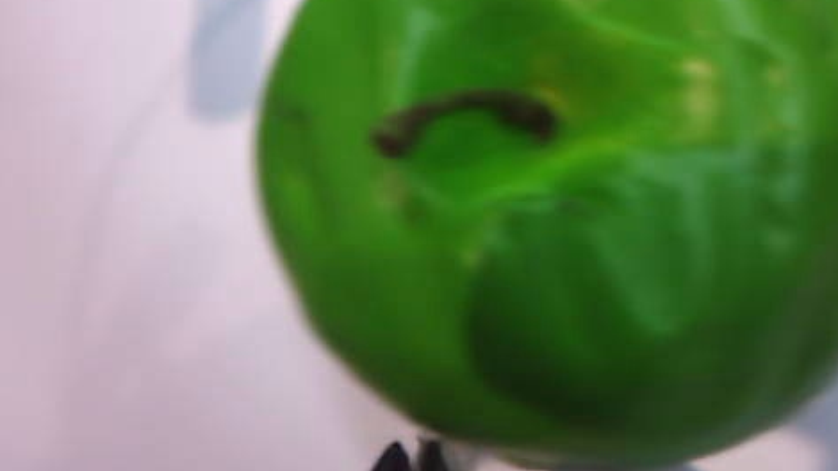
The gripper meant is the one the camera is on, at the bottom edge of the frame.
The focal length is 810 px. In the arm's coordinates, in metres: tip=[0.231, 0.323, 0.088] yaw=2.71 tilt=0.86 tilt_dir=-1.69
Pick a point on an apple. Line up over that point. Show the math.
Apple: at (583, 156)
Going straight down, the gripper lands at: (546, 425)
Offset right in the picture ≈ 0.026 m
Offset up in the picture ≈ 0.031 m
Picture right, in the arm's axes = (cos(yaw), sin(yaw)) = (cos(2.71), sin(2.71)) = (-0.908, 0.418)
Picture up, in the arm's axes = (-sin(yaw), cos(yaw)) = (-0.418, -0.908)
Move = offset right × picture right + offset up × picture up = 0.026 × (-0.908, 0.418) + 0.031 × (-0.418, -0.908) = (-0.037, -0.017) m
New position = tip + move = (0.231, 0.323) + (-0.037, -0.017) = (0.194, 0.306) m
Length of the move = √((-0.037)² + (-0.017)²) = 0.041 m
Already lined up (within 0.02 m)? 0.041 ≥ 0.02, so no
